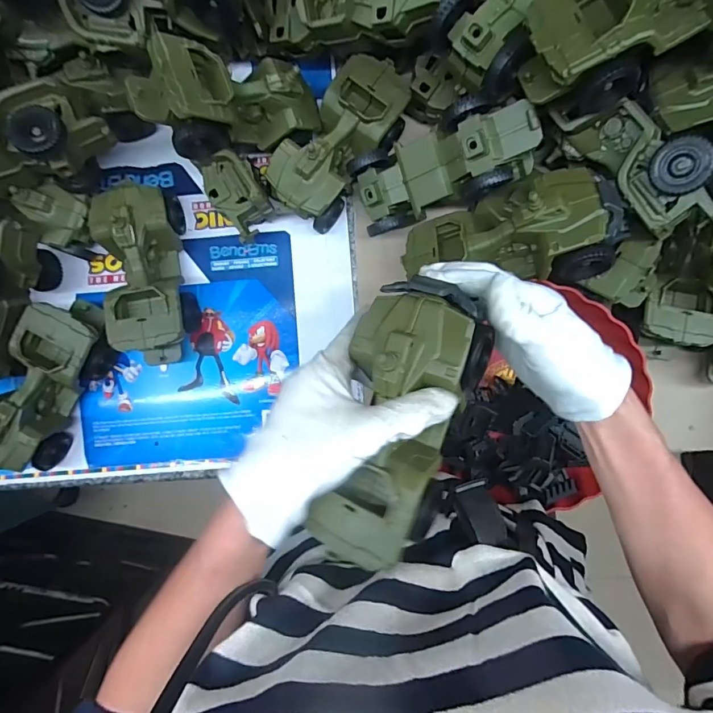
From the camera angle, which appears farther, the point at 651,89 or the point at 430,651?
the point at 651,89

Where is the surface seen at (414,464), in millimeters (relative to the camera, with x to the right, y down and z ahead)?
(38, 70, 290)

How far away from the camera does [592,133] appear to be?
41.1cm

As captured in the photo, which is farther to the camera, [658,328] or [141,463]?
[141,463]

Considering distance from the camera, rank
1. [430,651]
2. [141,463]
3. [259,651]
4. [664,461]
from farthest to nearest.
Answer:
1. [141,463]
2. [664,461]
3. [259,651]
4. [430,651]

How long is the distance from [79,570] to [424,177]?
3.485 feet

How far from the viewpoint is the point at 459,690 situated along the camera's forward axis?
0.642 feet

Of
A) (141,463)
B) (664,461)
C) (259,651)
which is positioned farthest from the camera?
(141,463)

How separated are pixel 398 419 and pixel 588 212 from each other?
0.244 m

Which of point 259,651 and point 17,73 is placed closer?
point 259,651

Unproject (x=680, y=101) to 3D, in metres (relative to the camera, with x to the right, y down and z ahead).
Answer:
(0.291, -0.229, 0.404)

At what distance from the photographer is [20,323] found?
46.0 centimetres

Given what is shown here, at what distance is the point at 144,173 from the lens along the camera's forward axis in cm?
54.0

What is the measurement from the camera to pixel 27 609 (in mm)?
803

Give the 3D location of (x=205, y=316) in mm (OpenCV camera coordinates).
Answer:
(-177, -47, 526)

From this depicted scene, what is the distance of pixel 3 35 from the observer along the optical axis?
401 mm

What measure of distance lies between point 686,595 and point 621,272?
26.8cm

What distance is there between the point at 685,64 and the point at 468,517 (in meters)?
0.442

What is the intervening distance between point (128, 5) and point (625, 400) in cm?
52.9

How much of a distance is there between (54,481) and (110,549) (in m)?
0.687

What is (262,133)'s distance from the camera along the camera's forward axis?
48.2 cm

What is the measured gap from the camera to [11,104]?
0.399 m

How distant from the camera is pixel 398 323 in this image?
11.61 inches
